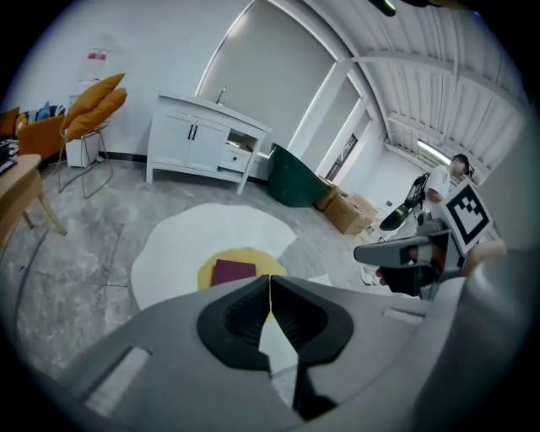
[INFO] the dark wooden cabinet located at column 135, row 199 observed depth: Not in view
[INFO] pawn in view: No
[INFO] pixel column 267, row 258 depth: 0.59 m
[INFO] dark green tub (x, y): column 291, row 179
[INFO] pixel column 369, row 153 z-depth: 2.58 m
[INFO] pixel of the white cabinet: column 198, row 143
